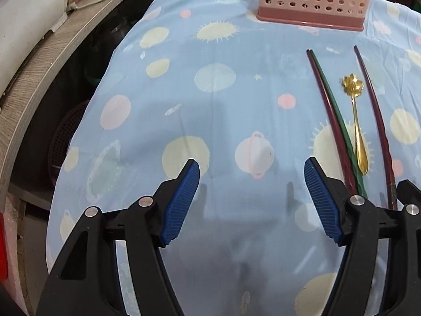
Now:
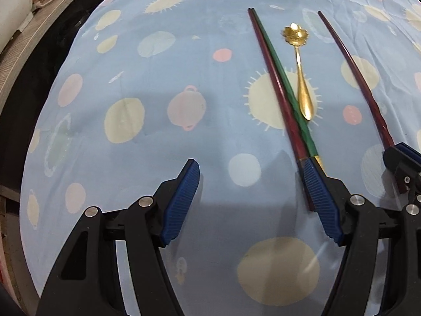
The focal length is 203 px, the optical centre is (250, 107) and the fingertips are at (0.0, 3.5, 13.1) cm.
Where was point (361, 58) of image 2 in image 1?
[406, 111]
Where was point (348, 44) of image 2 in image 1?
[395, 96]
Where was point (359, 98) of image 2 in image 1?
[403, 152]
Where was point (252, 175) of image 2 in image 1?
[315, 222]
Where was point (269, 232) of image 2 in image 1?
[325, 269]
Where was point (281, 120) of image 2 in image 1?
[341, 174]
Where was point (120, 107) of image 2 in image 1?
[180, 144]
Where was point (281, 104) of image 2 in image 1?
[341, 158]
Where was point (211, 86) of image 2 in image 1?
[278, 134]
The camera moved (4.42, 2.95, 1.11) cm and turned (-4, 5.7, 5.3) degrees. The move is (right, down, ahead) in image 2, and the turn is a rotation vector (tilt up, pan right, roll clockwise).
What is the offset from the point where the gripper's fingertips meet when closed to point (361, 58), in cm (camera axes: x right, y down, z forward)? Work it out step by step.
Same point in image 1: (406, 111)
Lens distortion: too large to triangulate
Depth ~ 20.2 cm
Right of the camera ~ 12.6 cm
Down from the camera ~ -5.6 cm
From the fingertips = (right, down, depth) - fingertips = (12.6, -5.6, 20.2) - (0.0, 3.5, 13.1) = (12.6, -9.1, 7.1) cm
Is that point where the fingertips would close? no
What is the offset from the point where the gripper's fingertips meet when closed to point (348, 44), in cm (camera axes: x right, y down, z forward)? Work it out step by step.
Same point in image 1: (395, 96)
Lens distortion: too large to triangulate
Depth ~ 21.3 cm
Right of the camera ~ 11.6 cm
Down from the camera ~ -7.5 cm
From the fingertips = (right, down, depth) - fingertips = (11.6, -7.5, 21.3) - (0.0, 3.5, 13.1) = (11.6, -11.0, 8.2) cm
Is that point where the fingertips would close? no
